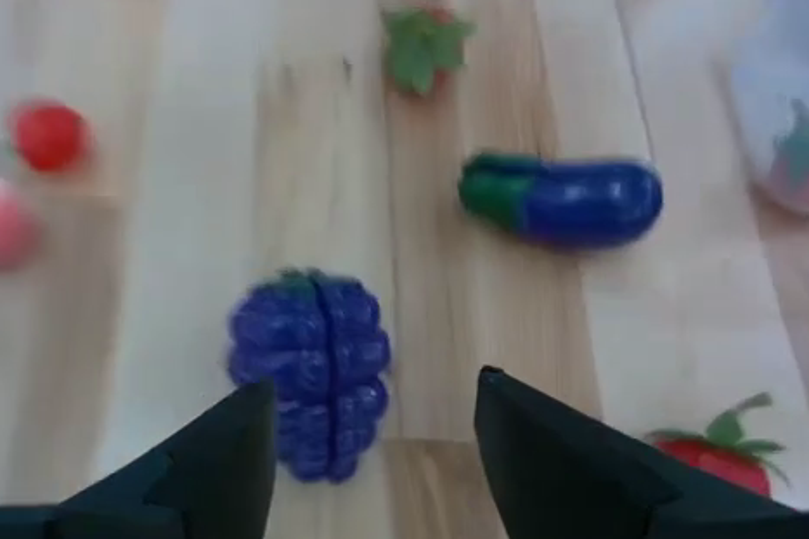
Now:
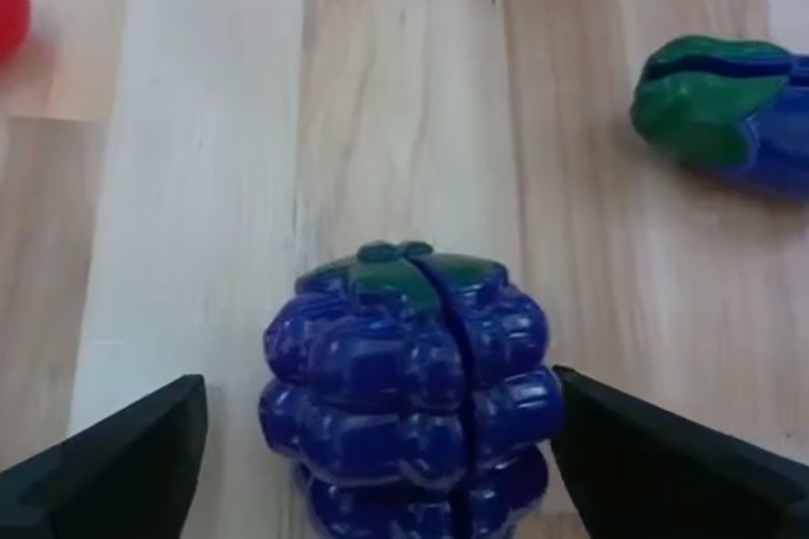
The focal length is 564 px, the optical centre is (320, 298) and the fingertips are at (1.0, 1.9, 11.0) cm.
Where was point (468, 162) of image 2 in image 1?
[360, 222]
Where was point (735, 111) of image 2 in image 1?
[511, 194]
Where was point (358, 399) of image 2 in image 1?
[274, 348]
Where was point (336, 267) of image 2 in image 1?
[267, 283]
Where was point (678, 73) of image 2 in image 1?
[479, 171]
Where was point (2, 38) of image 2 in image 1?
[70, 153]
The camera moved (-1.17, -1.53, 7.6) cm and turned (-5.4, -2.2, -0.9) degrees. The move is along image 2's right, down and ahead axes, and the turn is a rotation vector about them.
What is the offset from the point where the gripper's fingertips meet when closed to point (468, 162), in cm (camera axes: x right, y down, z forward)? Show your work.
Match in image 1: (360, 222)
Lens distortion: small
Without the rotation = (360, 222) rotated by (5.4, 2.2, 0.9) degrees = (384, 167)
Parallax in x = 384 - 468 = -84 px
Pixels from centre = 384 - 320 = 64 px
Depth = (focal length * move right - pixels from centre * move ahead) / parallax = (564 * (-1.17) - 64 * 7.6) / (-84) = (-659.88 - 486.4) / (-84) = -1146.28 / (-84) = 13.6 cm
Right of the camera = (x - centre x) * depth / focal length = (468 - 320) * 13.6 / 564 = 3.6 cm
Down from the camera = (y - centre y) * depth / focal length = (162 - 298) * 13.6 / 564 = -3.3 cm
Offset = (right, down, depth) - fingertips = (3.6, -3.3, 13.6) - (1.0, 1.9, 11.0) = (2.6, -5.2, 2.6) cm
Between the fingers? no
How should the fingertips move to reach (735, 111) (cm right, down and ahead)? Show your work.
Match in image 1: (511, 194)
Lens distortion: small
Without the rotation = (511, 194) rotated by (5.4, 2.2, 0.9) degrees = (542, 139)
Parallax in x = 542 - 735 = -193 px
Pixels from centre = 542 - 320 = 222 px
Depth = (focal length * move right - pixels from centre * move ahead) / parallax = (564 * (-1.17) - 222 * 7.6) / (-193) = (-659.88 - 1687.2) / (-193) = -2347.08 / (-193) = 12.2 cm
Right of the camera = (x - centre x) * depth / focal length = (735 - 320) * 12.2 / 564 = 9.0 cm
Down from the camera = (y - centre y) * depth / focal length = (111 - 298) * 12.2 / 564 = -4.0 cm
Offset = (right, down, depth) - fingertips = (9.0, -4.0, 12.2) - (1.0, 1.9, 11.0) = (8.0, -5.9, 1.2) cm
Between the fingers? no
